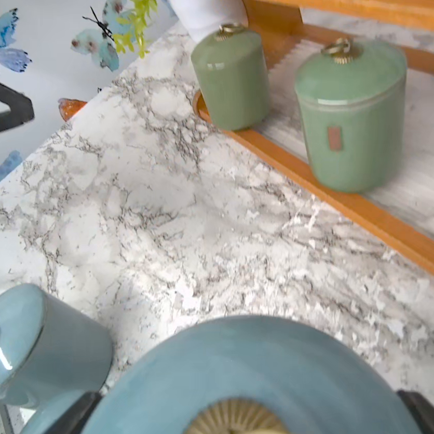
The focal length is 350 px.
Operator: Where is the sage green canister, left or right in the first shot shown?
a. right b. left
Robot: a
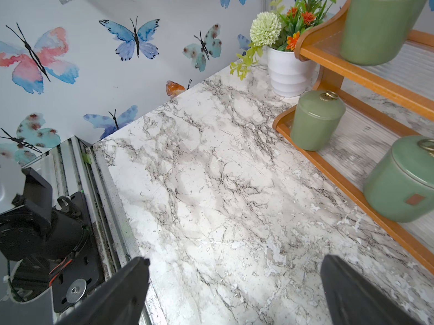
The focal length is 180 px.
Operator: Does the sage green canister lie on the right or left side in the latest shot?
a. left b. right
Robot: b
